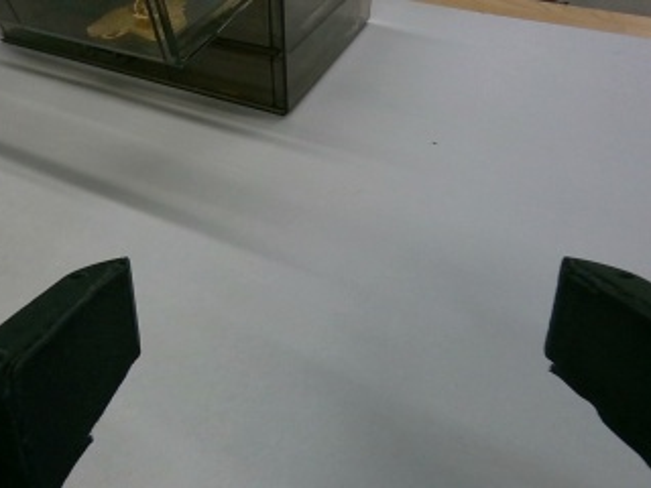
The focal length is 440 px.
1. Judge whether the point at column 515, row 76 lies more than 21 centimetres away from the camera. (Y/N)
Y
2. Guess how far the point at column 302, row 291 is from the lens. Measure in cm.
17.1 centimetres
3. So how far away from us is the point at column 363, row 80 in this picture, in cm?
27.3 centimetres
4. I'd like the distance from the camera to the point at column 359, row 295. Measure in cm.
17.1 centimetres
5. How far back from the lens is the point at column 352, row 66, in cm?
28.4 centimetres
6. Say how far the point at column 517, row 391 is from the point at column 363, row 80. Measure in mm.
199 millimetres
